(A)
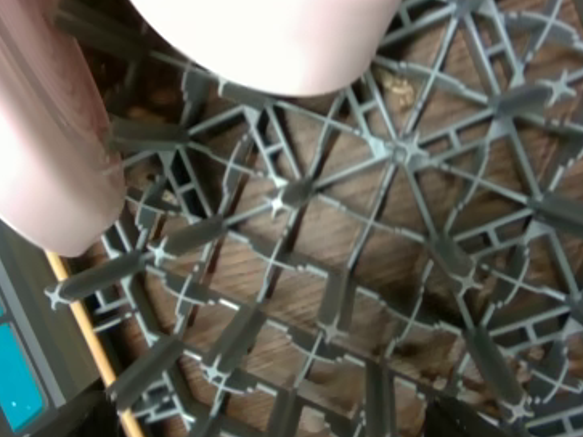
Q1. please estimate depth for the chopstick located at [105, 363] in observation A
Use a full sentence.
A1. Measured from the camera, the chopstick located at [105, 363] in observation A is 0.295 meters away.

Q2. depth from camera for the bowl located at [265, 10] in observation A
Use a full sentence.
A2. The bowl located at [265, 10] in observation A has a depth from the camera of 0.168 meters.

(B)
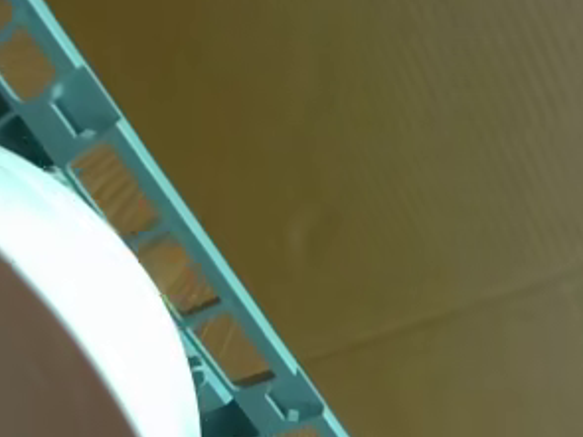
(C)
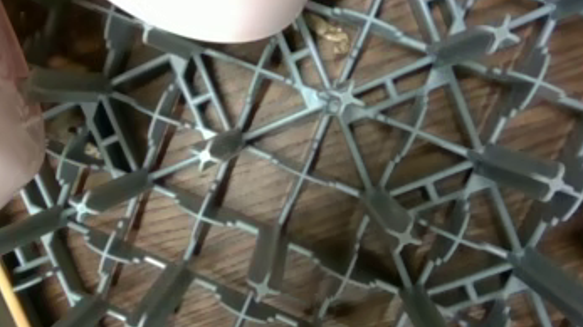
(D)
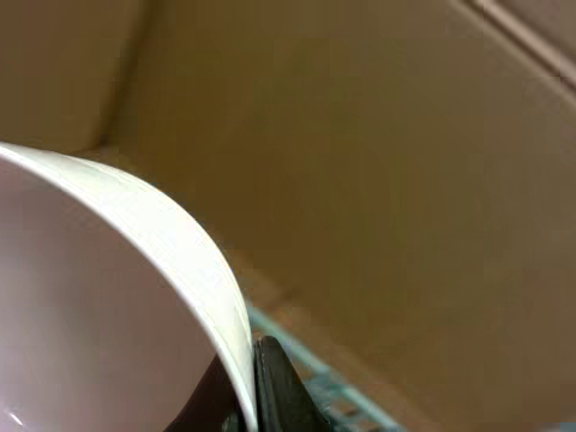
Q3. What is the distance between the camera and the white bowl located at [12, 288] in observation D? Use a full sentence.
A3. The white bowl located at [12, 288] in observation D appears at a camera distance of 0.107 meters.

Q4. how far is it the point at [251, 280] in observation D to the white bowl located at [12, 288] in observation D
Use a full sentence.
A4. Measured point to point, the point at [251, 280] in observation D and the white bowl located at [12, 288] in observation D are 0.503 meters apart.

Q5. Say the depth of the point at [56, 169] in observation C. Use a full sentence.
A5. The distance from the camera to the point at [56, 169] in observation C is 0.281 meters.

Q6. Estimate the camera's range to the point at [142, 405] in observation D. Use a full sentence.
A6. The distance from the camera to the point at [142, 405] in observation D comes out to 0.111 meters.

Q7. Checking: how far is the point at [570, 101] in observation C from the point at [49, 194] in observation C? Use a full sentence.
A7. The 3D distance between the point at [570, 101] in observation C and the point at [49, 194] in observation C comes to 0.256 meters.

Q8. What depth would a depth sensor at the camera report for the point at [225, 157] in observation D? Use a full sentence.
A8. Seen from the camera, the point at [225, 157] in observation D lies at a depth of 0.573 meters.

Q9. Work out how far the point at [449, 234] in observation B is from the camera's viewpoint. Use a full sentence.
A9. Measured from the camera, the point at [449, 234] in observation B is 0.501 meters away.

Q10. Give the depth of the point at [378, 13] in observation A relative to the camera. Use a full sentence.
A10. The point at [378, 13] in observation A has a depth from the camera of 0.187 meters.

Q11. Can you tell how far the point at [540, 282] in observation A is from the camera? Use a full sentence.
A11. The distance between the lens and the point at [540, 282] in observation A is 0.262 meters.

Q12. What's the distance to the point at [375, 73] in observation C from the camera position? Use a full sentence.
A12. The range from the camera to the point at [375, 73] in observation C is 0.271 meters.

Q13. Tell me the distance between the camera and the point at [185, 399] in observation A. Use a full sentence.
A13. The z-distance from the camera to the point at [185, 399] in observation A is 0.302 meters.

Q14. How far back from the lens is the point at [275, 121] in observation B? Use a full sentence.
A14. The range from the camera to the point at [275, 121] in observation B is 0.475 meters.

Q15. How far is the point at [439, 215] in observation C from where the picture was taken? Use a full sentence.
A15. The point at [439, 215] in observation C has a depth from the camera of 0.273 meters.

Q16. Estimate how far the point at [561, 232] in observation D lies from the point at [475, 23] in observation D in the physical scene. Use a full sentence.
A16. The distance from the point at [475, 23] in observation D to the point at [561, 232] in observation D is 0.255 meters.

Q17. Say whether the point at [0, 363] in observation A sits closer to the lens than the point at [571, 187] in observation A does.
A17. No.

